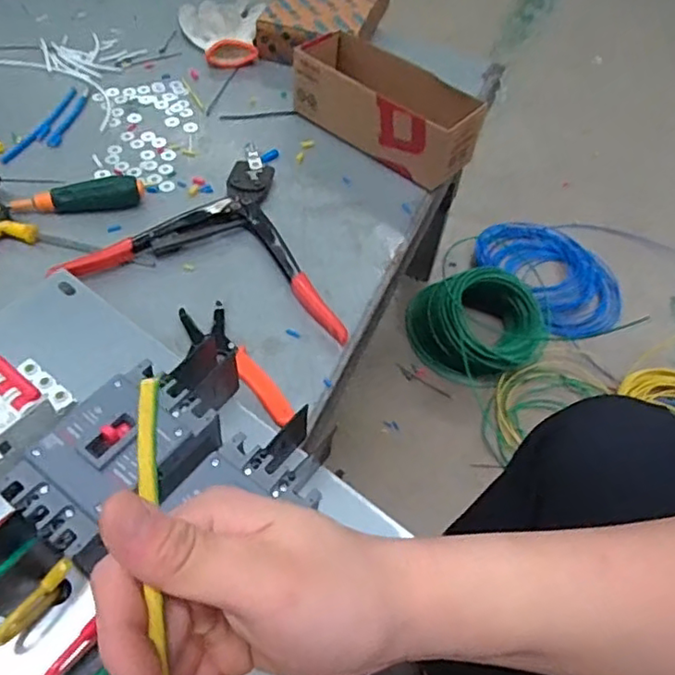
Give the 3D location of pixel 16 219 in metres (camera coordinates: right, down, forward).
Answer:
(-0.334, -0.123, 0.643)

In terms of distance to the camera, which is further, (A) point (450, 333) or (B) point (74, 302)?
(A) point (450, 333)

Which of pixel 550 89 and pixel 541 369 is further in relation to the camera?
pixel 550 89

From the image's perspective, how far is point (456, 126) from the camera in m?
0.699

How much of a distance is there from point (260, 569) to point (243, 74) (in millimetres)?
798

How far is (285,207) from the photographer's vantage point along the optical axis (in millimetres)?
692

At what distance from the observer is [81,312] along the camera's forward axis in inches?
21.79

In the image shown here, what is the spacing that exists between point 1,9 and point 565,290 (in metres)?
1.144

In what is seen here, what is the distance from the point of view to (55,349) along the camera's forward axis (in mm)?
522

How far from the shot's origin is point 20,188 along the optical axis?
0.690 m

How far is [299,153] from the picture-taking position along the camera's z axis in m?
0.757

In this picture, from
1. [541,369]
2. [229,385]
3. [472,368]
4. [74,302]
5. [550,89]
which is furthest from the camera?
[550,89]

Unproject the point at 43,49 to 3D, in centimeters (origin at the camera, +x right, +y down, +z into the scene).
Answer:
(-41.1, -40.3, 86.5)

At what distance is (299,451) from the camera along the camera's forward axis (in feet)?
1.607

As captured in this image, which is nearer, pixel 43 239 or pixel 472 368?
pixel 43 239

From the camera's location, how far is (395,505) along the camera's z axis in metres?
0.959

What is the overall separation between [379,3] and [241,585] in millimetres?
930

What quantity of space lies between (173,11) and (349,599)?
984mm

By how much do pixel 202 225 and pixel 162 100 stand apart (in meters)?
0.266

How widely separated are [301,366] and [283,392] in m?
0.036

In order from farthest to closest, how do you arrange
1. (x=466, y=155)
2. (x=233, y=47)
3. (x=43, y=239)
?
(x=233, y=47), (x=466, y=155), (x=43, y=239)

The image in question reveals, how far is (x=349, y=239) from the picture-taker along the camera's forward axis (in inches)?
26.70

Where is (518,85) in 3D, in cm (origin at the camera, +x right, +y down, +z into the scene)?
(53.3, -74.3, 182.3)
